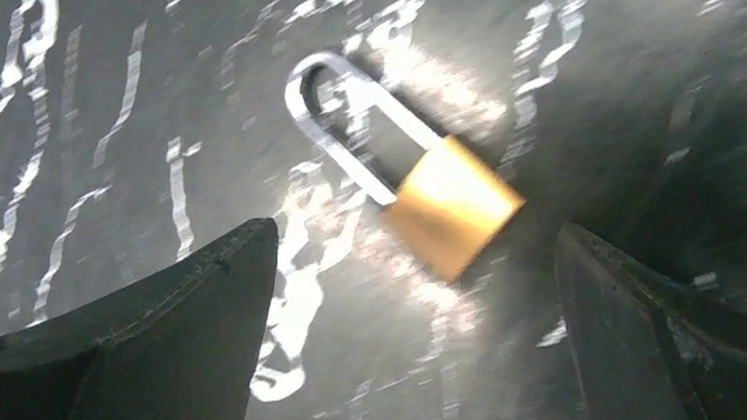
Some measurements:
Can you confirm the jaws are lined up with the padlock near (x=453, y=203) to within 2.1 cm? Yes
